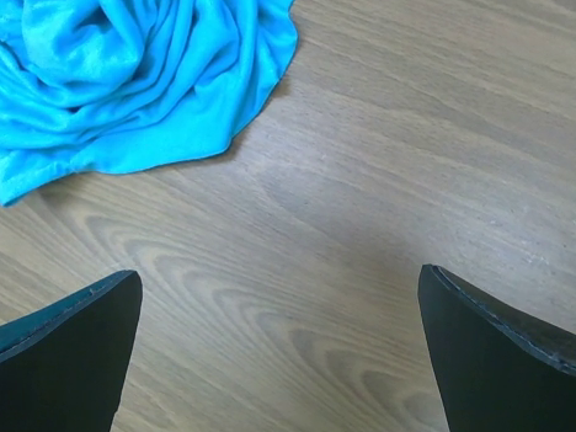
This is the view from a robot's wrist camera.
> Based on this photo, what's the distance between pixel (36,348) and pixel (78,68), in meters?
0.184
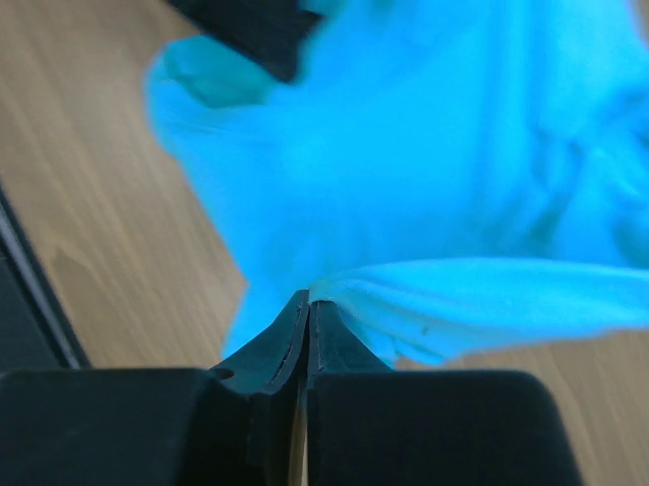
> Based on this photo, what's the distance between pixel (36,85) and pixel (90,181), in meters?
0.068
